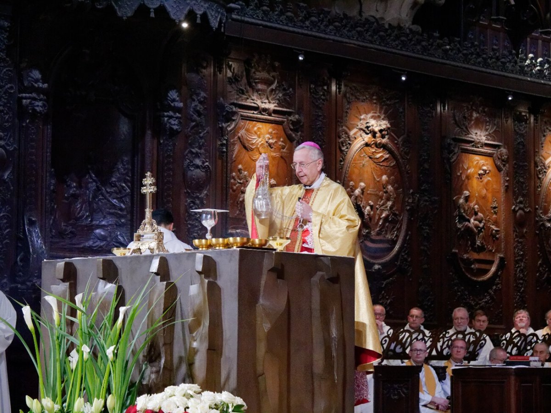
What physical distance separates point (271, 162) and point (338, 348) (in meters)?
6.54

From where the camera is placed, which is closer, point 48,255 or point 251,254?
point 251,254

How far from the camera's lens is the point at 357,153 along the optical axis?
12.0 metres

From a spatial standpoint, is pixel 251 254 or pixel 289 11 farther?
pixel 289 11

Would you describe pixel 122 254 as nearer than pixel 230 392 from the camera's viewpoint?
No

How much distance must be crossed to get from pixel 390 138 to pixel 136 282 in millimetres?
7968

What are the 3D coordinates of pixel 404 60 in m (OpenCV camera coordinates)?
(1.65, -1.86, 12.20)

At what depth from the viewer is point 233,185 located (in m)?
10.8

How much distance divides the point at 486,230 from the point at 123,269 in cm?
908

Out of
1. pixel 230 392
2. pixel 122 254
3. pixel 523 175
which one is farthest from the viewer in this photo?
pixel 523 175

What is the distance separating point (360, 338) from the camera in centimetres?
581

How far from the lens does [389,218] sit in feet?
40.4

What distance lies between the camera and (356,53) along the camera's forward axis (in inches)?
463

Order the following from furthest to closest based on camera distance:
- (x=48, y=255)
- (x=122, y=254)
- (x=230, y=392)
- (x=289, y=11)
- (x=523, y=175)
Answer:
(x=523, y=175) → (x=289, y=11) → (x=48, y=255) → (x=122, y=254) → (x=230, y=392)

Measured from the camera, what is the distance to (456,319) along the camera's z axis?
11.5m

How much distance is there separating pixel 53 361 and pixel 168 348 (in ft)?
2.81

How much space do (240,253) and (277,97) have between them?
7137 millimetres

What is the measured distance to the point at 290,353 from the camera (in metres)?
4.54

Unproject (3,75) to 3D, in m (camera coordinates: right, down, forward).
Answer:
(-2.66, -1.28, 9.34)

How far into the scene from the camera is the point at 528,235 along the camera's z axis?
13617 mm

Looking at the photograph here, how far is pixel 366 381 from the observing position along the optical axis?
6.52m

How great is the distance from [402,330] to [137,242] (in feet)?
15.8

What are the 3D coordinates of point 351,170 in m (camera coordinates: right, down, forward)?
(0.95, -0.45, 11.99)
